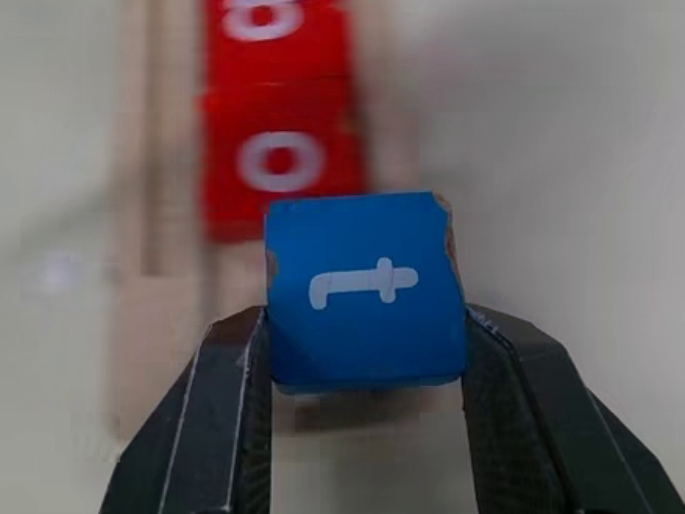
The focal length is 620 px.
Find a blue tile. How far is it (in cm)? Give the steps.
Location: (367, 306)
Edges: (269, 298), (459, 286)
Apparent size = √((459 − 269)² + (298 − 286)²) = 190 px
Real size ≈ 2.9 cm
Distance = focal length × real size / apparent size = 620 × 2.9 / 190 = 9.5 cm
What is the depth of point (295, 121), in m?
0.127
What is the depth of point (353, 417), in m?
0.107
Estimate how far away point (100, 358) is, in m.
0.118
